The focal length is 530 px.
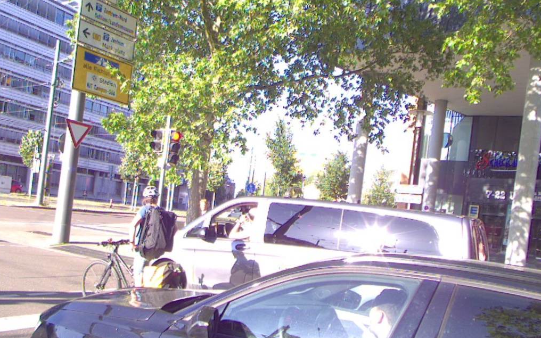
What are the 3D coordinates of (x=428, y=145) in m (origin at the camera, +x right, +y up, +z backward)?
(11.86, 1.68, -41.14)

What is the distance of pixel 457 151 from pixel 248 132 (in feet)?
95.3

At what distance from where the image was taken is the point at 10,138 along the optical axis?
211ft

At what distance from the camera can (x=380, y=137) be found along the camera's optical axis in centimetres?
2046

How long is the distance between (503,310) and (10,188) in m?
50.0

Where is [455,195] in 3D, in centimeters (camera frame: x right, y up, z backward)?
(1349, -195, -3968)

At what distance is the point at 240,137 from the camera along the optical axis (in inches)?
595

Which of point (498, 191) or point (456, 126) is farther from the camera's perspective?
point (456, 126)

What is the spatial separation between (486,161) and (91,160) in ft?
187

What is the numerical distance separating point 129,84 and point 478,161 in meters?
32.0

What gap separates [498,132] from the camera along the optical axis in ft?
135

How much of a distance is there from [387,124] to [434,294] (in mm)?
21625

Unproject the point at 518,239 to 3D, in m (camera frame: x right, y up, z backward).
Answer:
(10.74, -3.00, -23.51)

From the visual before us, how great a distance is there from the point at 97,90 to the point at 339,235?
10.3m

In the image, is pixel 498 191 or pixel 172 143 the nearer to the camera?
pixel 172 143

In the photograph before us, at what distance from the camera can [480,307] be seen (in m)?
2.06

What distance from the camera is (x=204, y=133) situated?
683 inches

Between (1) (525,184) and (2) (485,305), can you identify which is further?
(1) (525,184)

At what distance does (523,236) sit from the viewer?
23462mm

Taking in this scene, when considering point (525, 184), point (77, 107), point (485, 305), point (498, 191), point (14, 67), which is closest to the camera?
point (485, 305)

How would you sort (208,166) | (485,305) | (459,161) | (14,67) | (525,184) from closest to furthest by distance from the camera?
1. (485,305)
2. (208,166)
3. (525,184)
4. (459,161)
5. (14,67)

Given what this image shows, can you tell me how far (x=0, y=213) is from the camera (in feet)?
76.8

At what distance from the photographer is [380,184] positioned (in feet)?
180
